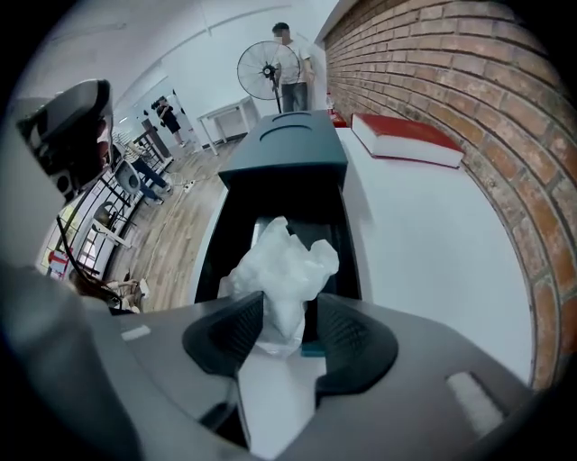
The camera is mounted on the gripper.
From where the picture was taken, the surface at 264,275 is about 0.106 m away.
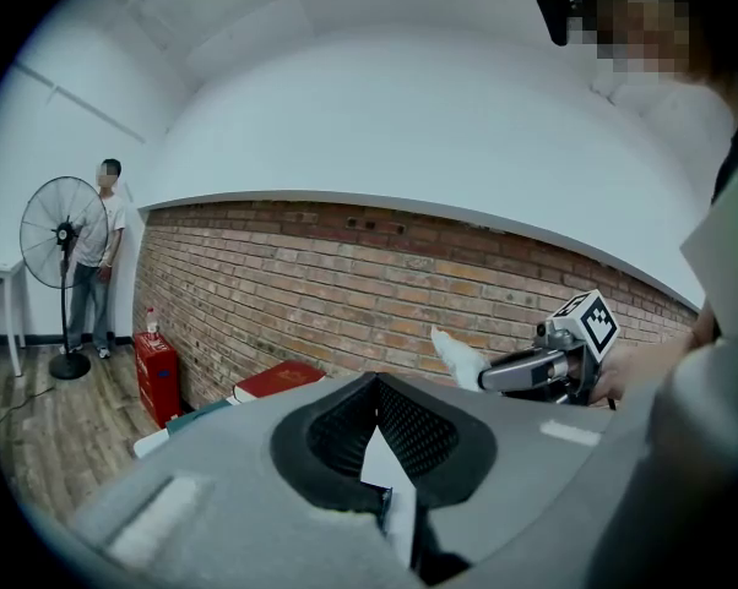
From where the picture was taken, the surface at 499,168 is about 0.463 m away.
